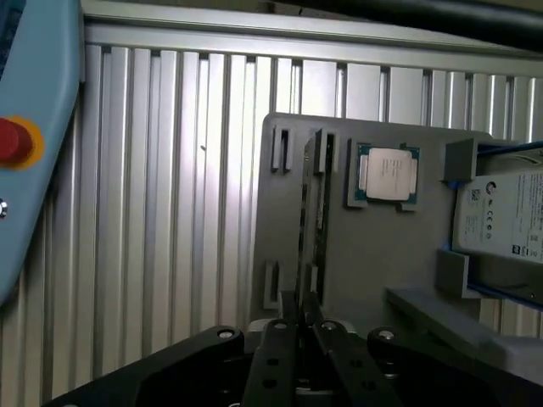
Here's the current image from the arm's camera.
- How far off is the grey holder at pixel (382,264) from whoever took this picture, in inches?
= 11.4
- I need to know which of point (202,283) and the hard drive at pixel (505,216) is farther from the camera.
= point (202,283)
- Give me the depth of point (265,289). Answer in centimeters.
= 26.3
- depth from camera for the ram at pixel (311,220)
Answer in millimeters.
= 281
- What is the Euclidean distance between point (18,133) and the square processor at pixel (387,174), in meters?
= 0.269
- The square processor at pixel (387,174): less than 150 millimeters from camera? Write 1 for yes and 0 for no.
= 0
